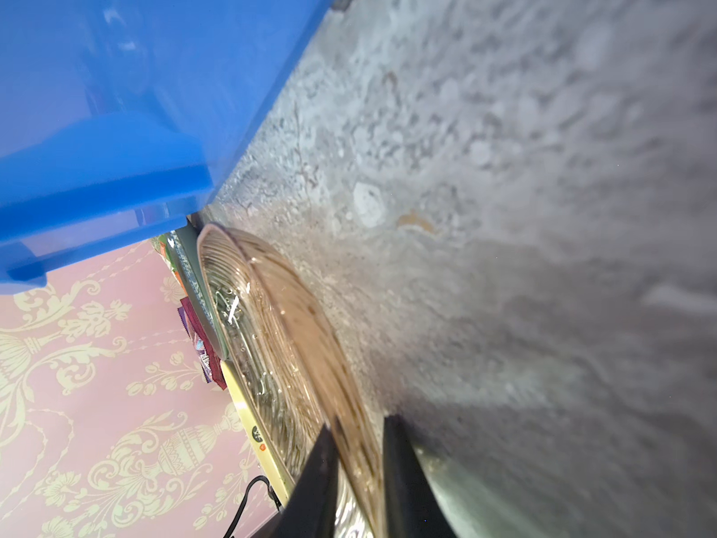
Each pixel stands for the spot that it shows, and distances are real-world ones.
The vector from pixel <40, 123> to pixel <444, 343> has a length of 0.089 m.
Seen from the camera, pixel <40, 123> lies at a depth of 0.057 m.
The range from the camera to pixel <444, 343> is 0.065 m.
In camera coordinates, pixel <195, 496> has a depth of 0.608 m.
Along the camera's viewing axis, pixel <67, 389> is 0.495 m out.
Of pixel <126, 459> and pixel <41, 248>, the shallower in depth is pixel <41, 248>.
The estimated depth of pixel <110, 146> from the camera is 0.073 m.
